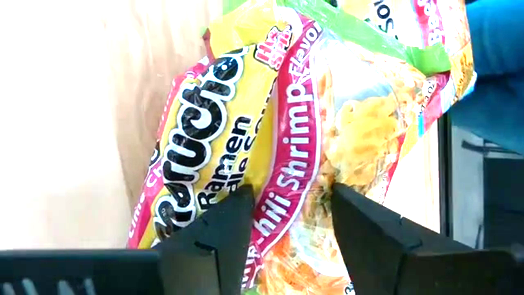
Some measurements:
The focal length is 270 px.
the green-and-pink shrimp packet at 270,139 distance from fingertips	1.0 inches.
